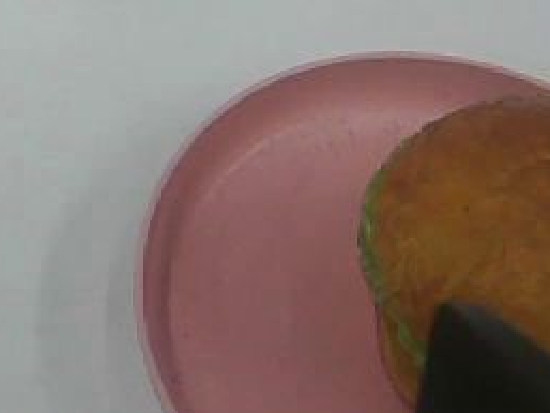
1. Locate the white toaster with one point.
There isn't a white toaster in this view.
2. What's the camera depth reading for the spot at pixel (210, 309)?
~383mm
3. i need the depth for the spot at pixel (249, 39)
~470mm
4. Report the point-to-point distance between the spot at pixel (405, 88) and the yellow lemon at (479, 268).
I can't answer that: there isn't a yellow lemon in the photo.
